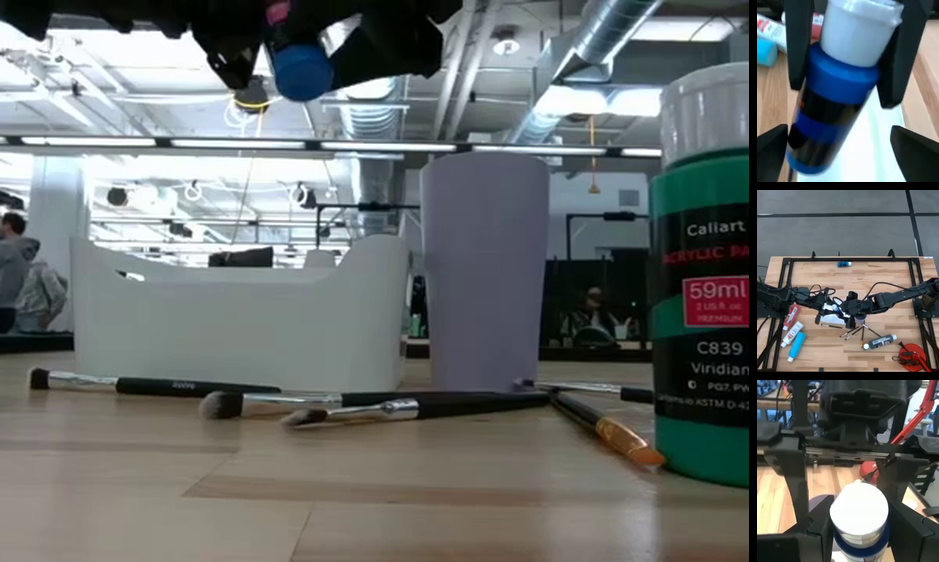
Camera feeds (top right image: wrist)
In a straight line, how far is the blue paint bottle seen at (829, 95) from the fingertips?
Roughly 1.7 in.
